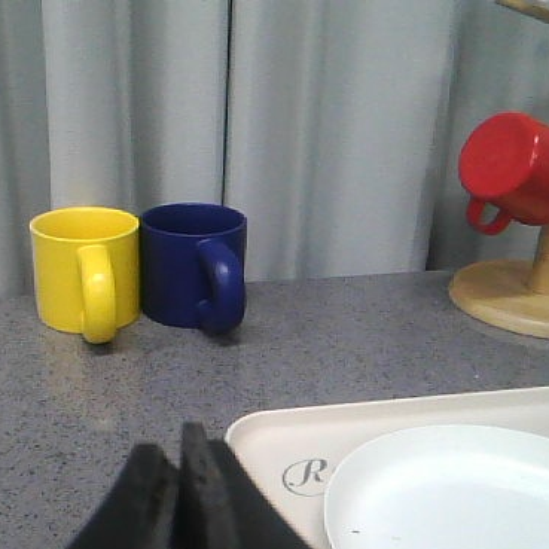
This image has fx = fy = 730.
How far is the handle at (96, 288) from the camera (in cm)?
54.9
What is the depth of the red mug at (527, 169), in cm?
54.9
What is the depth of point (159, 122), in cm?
63.0
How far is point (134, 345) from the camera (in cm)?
57.0
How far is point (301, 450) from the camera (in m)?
0.443
